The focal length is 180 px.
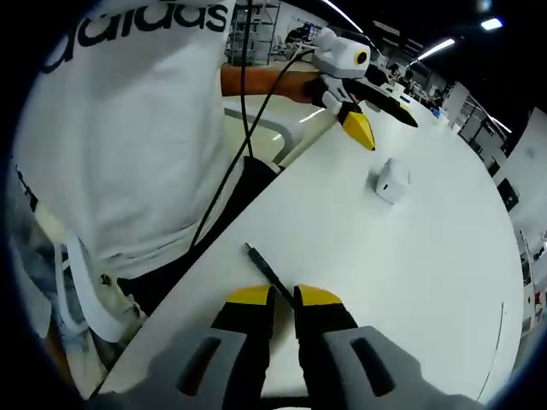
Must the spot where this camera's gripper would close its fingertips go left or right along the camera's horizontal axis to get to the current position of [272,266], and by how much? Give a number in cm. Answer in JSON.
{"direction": "left", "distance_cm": 2.0}

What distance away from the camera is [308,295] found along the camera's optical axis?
0.307ft

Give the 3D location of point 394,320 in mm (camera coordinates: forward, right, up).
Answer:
(120, 103, -104)

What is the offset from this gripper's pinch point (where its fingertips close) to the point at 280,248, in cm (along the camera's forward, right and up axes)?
(2.0, -1.3, 2.3)

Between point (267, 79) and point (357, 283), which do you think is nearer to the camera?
point (357, 283)

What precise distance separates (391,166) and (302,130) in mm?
286

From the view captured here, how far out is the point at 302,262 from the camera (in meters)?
0.14

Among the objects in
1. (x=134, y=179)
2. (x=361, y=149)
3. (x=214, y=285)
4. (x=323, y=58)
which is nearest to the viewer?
(x=214, y=285)

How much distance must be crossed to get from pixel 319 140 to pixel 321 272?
0.626ft

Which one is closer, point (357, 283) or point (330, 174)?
point (357, 283)

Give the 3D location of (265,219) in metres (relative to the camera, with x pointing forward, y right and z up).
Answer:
(0.160, -0.016, -0.010)

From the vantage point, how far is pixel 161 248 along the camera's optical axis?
22.6 cm

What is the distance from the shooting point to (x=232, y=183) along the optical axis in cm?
31.1

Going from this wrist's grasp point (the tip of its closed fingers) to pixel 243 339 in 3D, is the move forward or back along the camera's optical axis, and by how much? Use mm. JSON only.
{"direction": "back", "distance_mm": 71}

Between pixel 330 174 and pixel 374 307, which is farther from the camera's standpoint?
pixel 330 174

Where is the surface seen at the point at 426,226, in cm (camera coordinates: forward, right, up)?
(19.4, 20.1, -2.5)

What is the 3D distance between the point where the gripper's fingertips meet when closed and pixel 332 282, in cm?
3.1

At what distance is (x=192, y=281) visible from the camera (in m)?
0.12

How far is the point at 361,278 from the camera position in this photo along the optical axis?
142mm

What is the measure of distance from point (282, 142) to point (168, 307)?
0.42 m

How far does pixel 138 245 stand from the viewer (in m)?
0.20

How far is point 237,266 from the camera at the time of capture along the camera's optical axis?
13.3cm

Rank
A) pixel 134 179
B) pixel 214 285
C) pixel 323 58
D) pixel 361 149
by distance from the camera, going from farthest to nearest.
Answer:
1. pixel 361 149
2. pixel 323 58
3. pixel 134 179
4. pixel 214 285

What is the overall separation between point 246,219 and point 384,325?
0.523ft

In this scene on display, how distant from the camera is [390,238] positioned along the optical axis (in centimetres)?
17.2

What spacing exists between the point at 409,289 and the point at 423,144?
1.484 ft

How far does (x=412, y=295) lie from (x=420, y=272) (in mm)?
33
